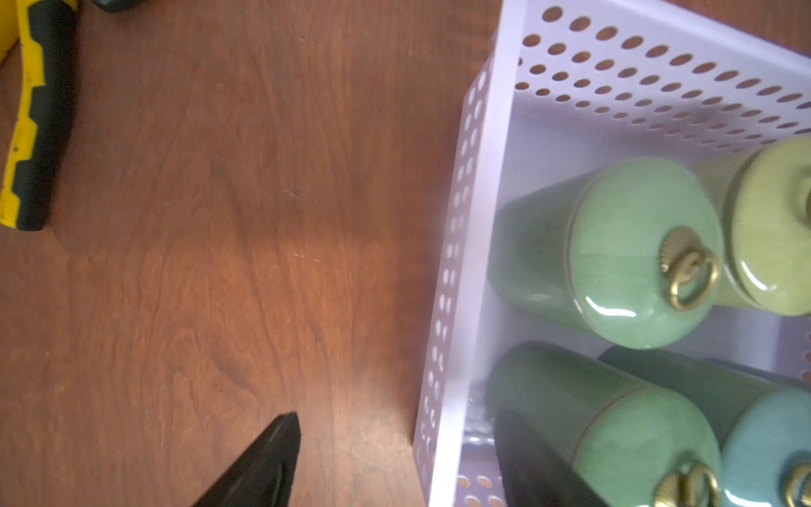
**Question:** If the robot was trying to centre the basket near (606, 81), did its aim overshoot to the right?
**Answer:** no

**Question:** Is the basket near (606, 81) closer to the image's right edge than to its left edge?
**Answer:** yes

